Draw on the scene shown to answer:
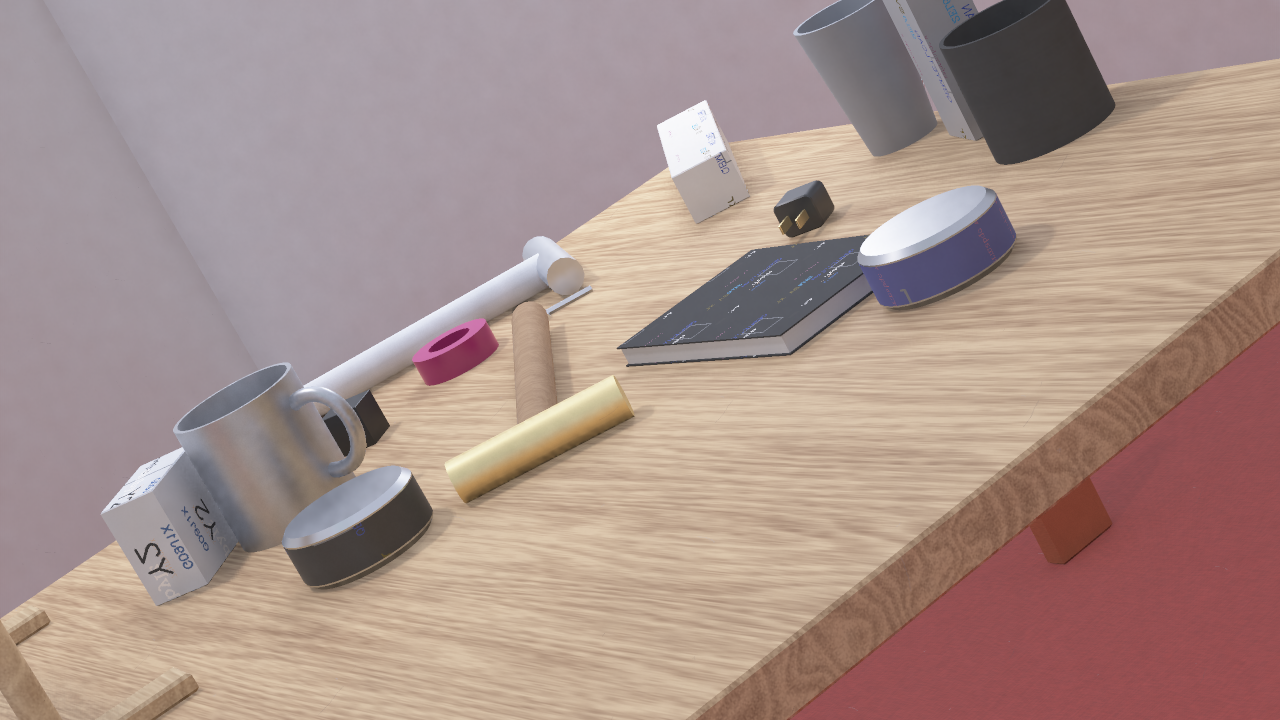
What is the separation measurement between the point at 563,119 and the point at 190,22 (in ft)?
2.579

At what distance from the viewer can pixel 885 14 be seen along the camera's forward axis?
6.139ft

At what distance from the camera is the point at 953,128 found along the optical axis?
6.055 ft

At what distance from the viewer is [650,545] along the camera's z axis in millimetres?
1412

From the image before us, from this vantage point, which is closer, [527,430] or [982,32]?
[527,430]

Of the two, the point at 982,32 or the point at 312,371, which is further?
the point at 312,371

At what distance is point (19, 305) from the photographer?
5306 mm

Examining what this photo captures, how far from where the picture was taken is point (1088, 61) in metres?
1.712

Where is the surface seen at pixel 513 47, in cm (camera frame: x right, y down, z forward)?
(-24.1, -59.5, 540.1)

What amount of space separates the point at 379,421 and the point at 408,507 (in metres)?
0.278

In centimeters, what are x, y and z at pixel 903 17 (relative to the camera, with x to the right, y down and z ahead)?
(16.9, -21.9, 181.4)

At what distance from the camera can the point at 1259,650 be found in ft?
9.915

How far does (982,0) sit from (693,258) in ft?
10.736

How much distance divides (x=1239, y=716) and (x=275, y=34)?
10.234 feet

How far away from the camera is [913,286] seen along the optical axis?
1543mm

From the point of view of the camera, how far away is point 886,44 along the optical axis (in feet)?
6.142

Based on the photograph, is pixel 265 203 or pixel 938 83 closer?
pixel 938 83
